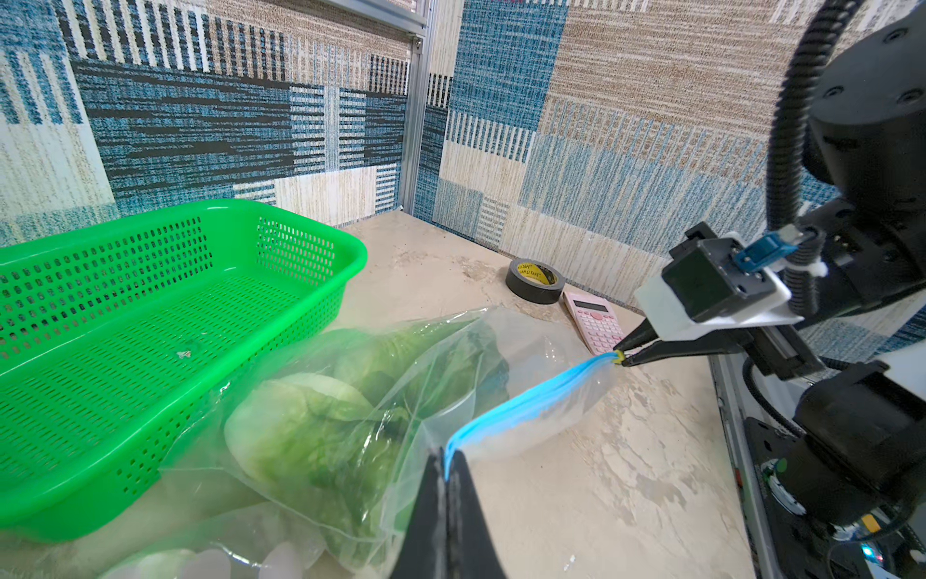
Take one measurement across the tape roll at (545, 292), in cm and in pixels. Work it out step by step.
Physical size ≈ 9.9 cm
Edge pixels: (508, 272), (562, 291)
Size in pixels = √((562 − 508)² + (291 − 272)²) = 57 px
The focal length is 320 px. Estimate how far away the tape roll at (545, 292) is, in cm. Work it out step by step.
Depth = focal length × physical size / size in pixels = 320 × 9.9 / 57 = 55.6 cm
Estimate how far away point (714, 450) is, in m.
0.38
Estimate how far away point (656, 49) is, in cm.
50.9
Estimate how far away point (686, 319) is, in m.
0.18
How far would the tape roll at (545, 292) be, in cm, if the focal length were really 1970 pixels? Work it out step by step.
Depth = focal length × physical size / size in pixels = 1970 × 9.9 / 57 = 342.2 cm
